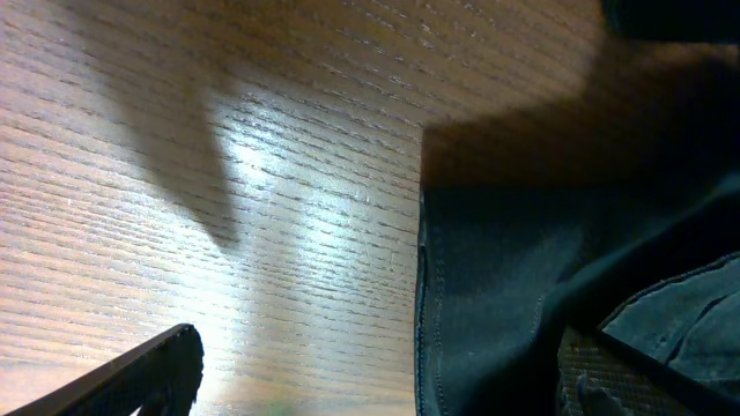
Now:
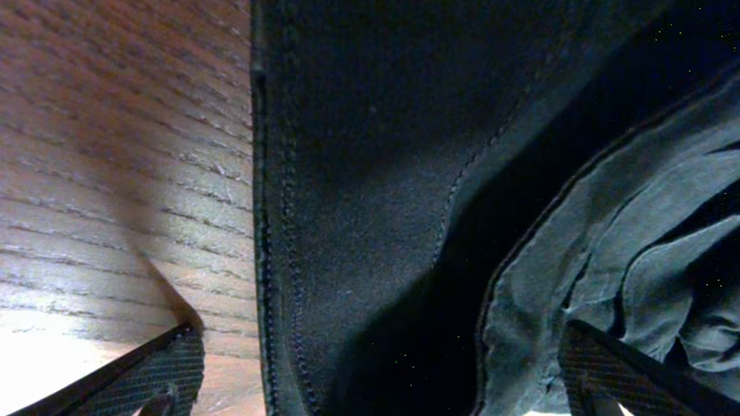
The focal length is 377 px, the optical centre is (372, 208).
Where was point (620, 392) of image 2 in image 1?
on the gripper
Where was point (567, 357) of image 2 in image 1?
on the gripper
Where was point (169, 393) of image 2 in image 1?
on the gripper
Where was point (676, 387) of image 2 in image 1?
on the gripper
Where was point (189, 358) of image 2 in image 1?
on the gripper
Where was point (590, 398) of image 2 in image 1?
on the gripper
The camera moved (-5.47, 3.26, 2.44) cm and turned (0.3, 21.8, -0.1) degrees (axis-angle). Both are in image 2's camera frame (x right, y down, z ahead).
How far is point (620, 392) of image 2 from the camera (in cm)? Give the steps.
Match in image 1: it moves with the camera, so can't triangulate
Depth ≈ 7.3 cm
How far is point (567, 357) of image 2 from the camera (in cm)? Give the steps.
Match in image 1: it moves with the camera, so can't triangulate
Depth ≈ 9.2 cm
